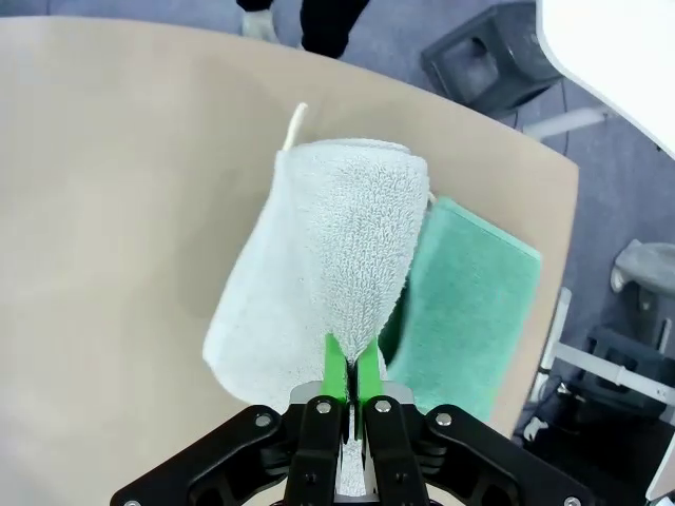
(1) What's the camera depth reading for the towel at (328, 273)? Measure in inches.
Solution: 5.3 inches.
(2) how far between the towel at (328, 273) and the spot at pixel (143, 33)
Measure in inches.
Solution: 12.6 inches.
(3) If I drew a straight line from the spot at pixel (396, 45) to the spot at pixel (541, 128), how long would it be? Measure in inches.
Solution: 28.4 inches.
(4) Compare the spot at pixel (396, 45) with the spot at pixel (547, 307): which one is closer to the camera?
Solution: The spot at pixel (547, 307).
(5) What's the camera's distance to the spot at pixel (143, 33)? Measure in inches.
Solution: 11.1 inches.
